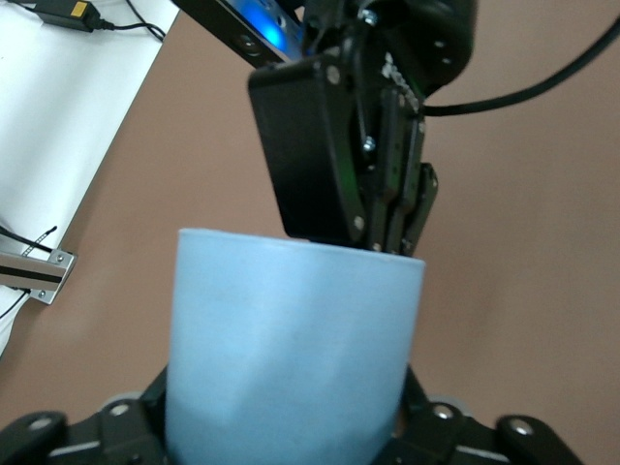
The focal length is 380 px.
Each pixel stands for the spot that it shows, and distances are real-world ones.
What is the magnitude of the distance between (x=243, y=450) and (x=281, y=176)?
3.82 inches

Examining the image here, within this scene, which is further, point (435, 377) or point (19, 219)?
point (19, 219)

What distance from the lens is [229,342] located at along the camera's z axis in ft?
0.299

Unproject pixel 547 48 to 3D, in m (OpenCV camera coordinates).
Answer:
(0.330, -0.264, 0.523)

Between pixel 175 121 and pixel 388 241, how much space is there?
0.557 m

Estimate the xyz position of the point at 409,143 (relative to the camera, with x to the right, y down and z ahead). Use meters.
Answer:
(0.045, -0.044, 0.176)

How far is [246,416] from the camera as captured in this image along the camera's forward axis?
9.1cm

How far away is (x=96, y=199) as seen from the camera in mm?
599

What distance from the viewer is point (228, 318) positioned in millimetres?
91

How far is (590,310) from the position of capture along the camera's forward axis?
17.55 inches

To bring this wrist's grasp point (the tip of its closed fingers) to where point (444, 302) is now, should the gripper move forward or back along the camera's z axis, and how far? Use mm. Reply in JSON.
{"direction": "forward", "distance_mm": 317}

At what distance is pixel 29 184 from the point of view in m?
0.620

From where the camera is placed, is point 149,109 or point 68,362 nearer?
point 68,362

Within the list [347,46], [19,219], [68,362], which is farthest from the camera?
[19,219]

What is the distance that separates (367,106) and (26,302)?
63.8 cm

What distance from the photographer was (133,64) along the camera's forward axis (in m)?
0.659

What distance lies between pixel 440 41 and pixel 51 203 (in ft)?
2.152

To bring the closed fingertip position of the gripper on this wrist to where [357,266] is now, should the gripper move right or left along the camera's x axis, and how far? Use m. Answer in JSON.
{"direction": "right", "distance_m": 0.021}

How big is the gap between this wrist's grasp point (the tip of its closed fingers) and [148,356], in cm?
44.1

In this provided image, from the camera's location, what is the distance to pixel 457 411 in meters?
0.110

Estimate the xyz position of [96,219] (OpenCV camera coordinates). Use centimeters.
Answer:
(-34.3, -2.7, 59.0)

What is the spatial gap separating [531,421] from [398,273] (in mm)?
54

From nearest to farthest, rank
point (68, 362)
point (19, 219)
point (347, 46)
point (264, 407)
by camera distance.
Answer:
point (264, 407) < point (347, 46) < point (68, 362) < point (19, 219)

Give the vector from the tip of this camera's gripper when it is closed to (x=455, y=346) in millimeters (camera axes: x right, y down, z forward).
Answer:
(187, 74, 300)

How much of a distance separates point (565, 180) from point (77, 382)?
0.721 m

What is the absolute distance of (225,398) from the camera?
92 millimetres

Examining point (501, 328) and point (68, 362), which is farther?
point (68, 362)
